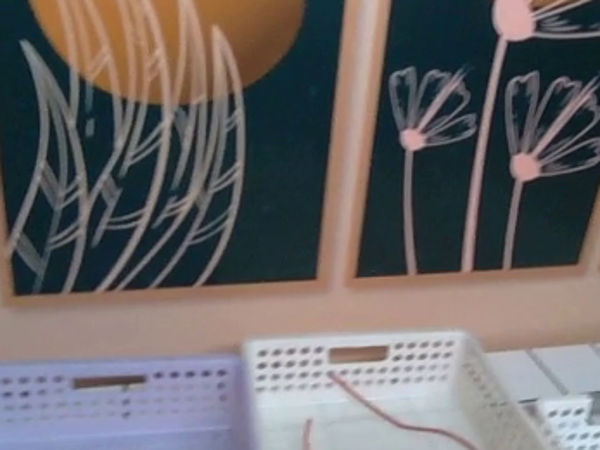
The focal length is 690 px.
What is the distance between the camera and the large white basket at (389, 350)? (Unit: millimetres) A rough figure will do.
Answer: 734
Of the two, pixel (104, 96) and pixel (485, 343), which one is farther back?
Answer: pixel (485, 343)
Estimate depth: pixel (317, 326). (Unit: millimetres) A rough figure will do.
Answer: 790
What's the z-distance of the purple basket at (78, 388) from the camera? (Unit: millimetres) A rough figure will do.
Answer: 655
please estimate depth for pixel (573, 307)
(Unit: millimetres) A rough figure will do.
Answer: 878
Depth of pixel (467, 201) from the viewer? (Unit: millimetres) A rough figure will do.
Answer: 770
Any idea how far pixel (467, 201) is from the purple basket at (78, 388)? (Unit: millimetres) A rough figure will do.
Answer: 451
